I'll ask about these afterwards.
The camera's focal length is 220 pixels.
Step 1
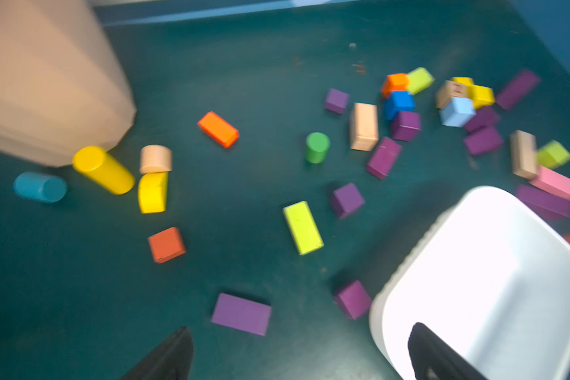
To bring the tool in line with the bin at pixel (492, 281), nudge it right.
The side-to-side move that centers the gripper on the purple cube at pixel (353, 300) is 6.0cm to the right.
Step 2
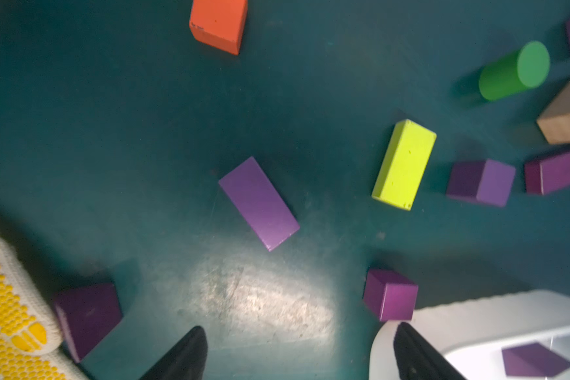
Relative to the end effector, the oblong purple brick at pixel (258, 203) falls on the left.
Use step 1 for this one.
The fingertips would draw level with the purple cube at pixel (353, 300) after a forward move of 11.1cm.
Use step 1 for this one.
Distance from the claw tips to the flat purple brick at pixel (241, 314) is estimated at 17.3cm.
